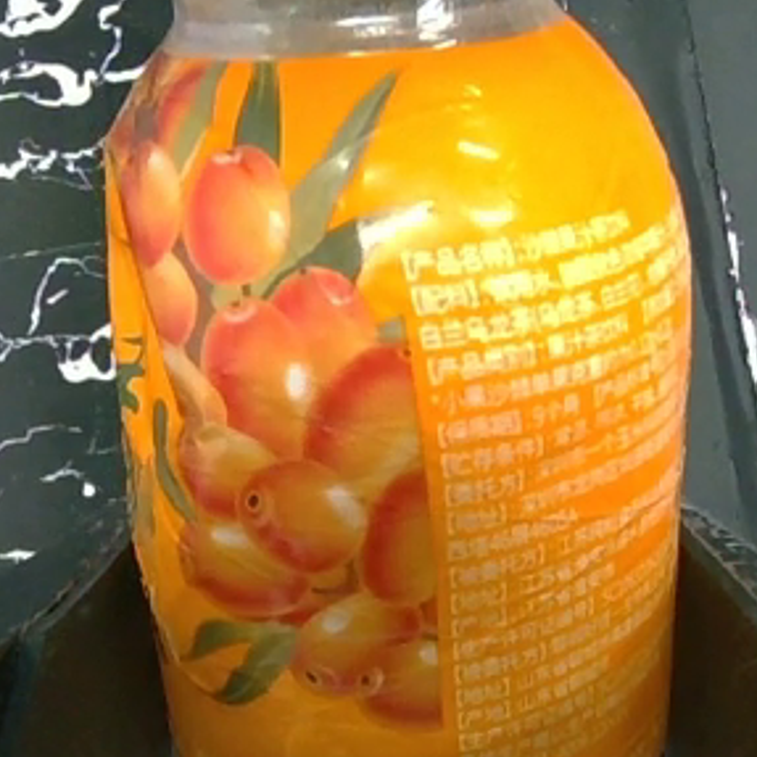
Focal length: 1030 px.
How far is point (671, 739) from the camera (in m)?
0.128
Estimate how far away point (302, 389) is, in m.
0.085
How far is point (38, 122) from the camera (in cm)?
48.5
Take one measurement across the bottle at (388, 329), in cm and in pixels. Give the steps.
Physical span ≈ 5.8 cm
Edge pixels: (112, 329), (689, 329)
Apparent span = 689 - 112 = 577 px
